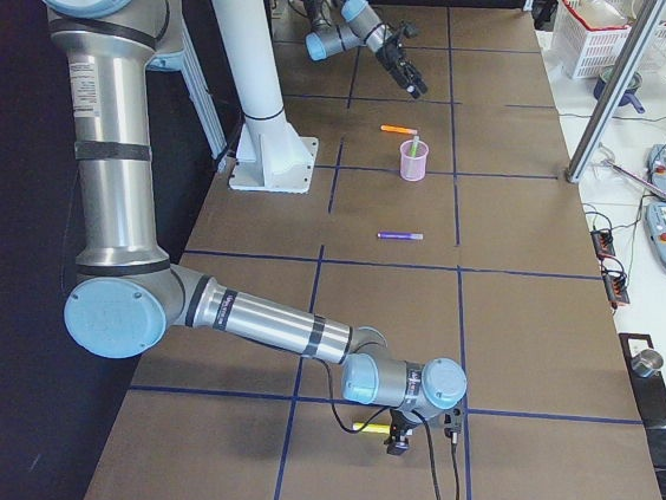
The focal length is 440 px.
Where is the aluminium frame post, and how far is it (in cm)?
(644, 23), 102.7 cm
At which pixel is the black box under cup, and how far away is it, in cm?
(652, 395), 106.5 cm
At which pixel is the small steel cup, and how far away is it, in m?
(645, 364), 1.077 m
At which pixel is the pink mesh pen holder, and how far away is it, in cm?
(412, 161), 141.1 cm
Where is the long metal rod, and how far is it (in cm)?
(625, 173), 159.0 cm
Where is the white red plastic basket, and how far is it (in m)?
(591, 37), 1.804 m
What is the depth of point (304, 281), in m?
1.214
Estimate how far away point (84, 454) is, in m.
1.045
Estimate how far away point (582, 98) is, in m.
1.891
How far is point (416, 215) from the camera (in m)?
1.355
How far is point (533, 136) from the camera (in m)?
1.575
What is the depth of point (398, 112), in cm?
165.3
